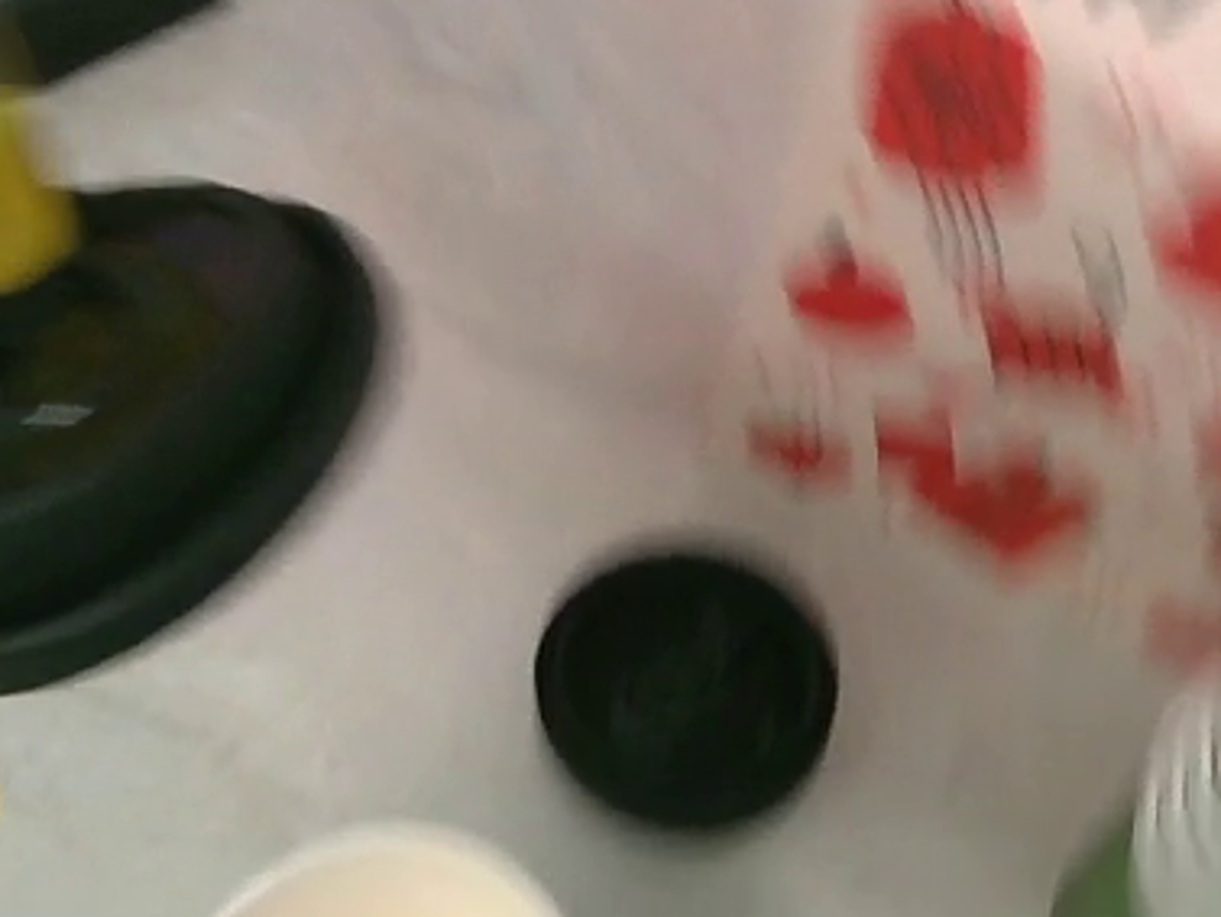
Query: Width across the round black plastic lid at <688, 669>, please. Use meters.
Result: 0.09 meters
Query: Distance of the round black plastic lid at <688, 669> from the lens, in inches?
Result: 15 inches
